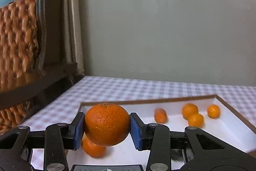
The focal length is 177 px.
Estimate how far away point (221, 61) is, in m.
0.548
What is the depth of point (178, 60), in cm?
61.3
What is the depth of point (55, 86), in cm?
60.9
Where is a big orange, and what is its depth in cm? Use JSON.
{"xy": [107, 125], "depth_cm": 12.6}
